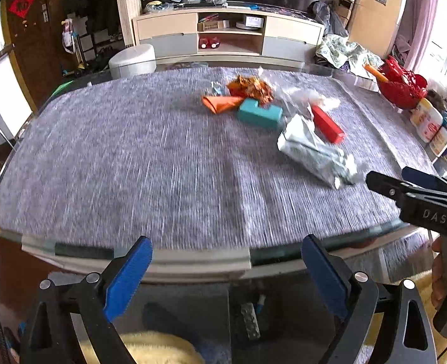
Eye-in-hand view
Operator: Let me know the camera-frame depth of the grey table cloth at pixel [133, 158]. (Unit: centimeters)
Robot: That's 23.8 cm.
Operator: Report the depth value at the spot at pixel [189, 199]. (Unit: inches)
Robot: Close to 8.1 in.
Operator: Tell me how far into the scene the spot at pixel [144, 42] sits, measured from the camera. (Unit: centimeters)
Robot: 113.5 cm, roughly.
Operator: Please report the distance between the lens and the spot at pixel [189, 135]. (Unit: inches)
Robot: 10.4 in from the camera.
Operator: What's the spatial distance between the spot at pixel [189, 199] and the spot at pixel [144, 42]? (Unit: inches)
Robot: That's roughly 61.2 in.
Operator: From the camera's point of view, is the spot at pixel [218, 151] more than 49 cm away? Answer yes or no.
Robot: No
